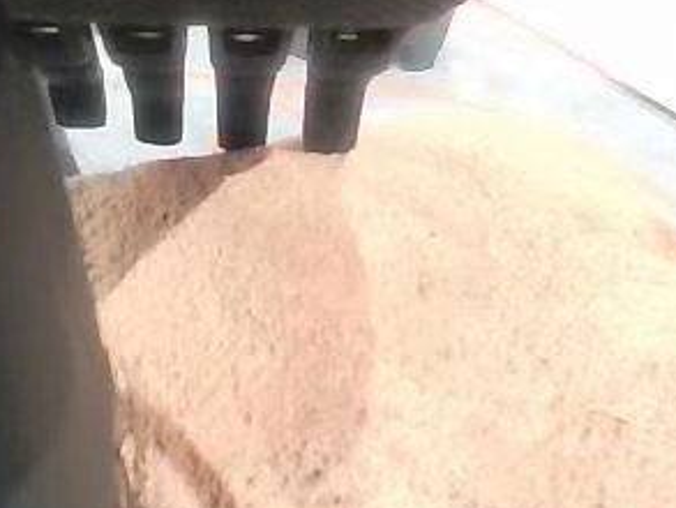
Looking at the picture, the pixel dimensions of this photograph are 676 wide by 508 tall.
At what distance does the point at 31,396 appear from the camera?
65 millimetres

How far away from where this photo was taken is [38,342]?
0.211 feet

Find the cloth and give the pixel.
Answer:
(494, 428)

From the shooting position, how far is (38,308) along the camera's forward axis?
64 mm

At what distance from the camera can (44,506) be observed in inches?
2.82

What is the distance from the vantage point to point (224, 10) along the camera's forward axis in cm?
7.6

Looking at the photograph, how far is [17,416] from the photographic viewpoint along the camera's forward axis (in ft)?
0.21

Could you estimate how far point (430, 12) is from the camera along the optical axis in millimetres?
83

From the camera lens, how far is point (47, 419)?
2.67 inches

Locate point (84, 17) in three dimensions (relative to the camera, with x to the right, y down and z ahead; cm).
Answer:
(-2.8, -2.6, 7.1)
